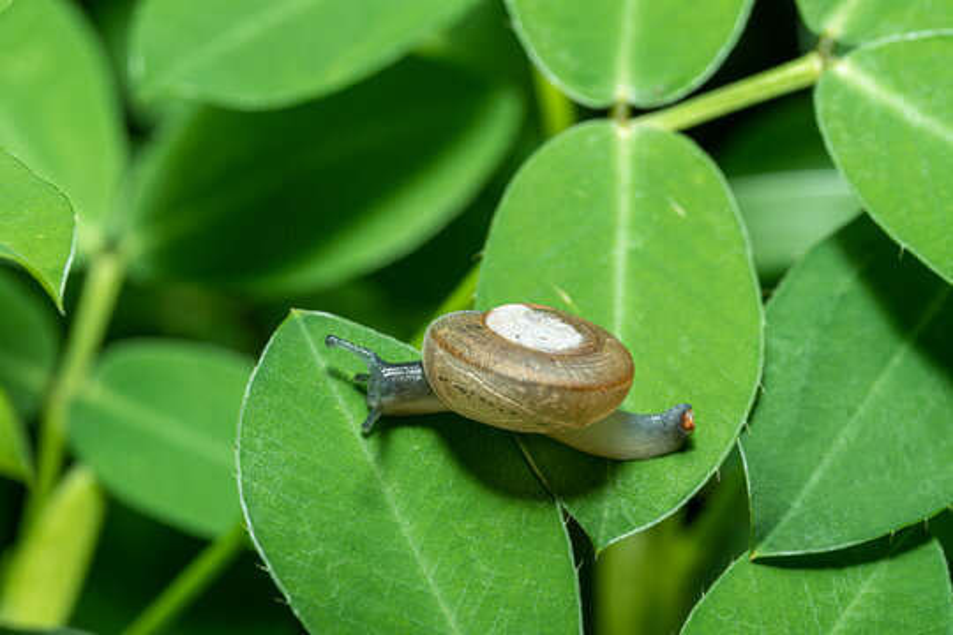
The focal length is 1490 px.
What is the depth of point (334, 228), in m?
0.14
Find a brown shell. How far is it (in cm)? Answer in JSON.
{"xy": [525, 374], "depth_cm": 9.8}
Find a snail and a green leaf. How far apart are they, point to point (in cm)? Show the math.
Snail: pixel (523, 381), depth ≈ 9.8 cm
Green leaf: pixel (643, 291), depth ≈ 10.1 cm
Difference across the image ≈ 1.0 cm
Depth difference = 10.1 − 9.8 = 0.3 cm
Distance = √(difference across the image² + depth difference²) = √(1.0² + 0.3²) = 1.0 cm
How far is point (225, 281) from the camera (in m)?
0.14
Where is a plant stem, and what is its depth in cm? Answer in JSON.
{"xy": [76, 369], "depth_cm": 13.4}
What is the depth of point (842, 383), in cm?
10.0
